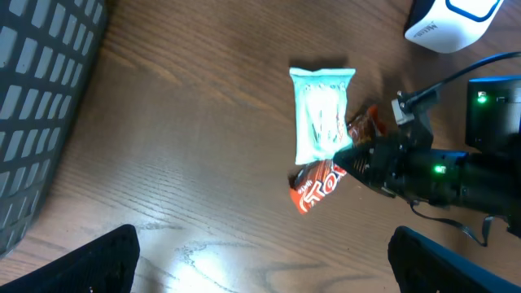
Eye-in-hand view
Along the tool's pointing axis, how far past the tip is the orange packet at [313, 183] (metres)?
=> 0.237
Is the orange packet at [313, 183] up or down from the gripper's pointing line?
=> down
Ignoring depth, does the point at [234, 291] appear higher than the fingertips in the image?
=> no
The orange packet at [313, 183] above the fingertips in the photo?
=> yes
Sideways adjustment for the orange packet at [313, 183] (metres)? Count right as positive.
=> 0.072
